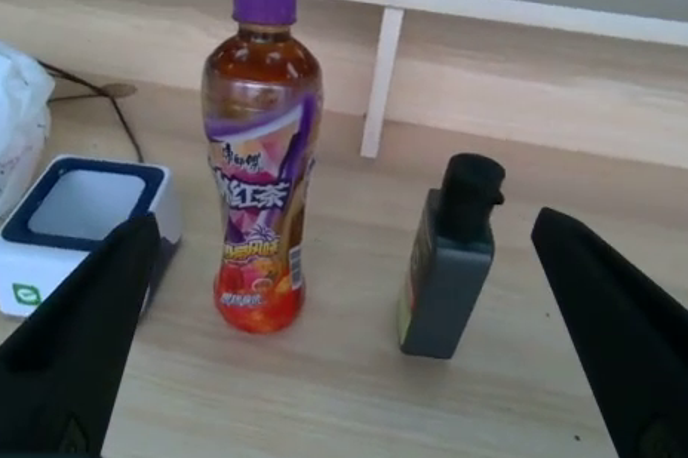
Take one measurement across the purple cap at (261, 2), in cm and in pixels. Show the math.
Physical span ≈ 2.8 cm
Edge pixels: (233, 2), (295, 2)
Span in pixels = 295 − 233 = 62 px
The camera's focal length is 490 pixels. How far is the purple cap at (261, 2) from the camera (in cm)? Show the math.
Distance from the camera = focal length × physical span / span in pixels = 490 × 2.8 / 62 = 22.1 cm
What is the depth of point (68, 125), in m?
0.54
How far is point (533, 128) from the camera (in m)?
0.56
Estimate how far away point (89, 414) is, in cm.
8.5
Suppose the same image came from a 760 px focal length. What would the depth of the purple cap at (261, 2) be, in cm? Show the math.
Distance from the camera = focal length × physical span / span in pixels = 760 × 2.8 / 62 = 34.3 cm
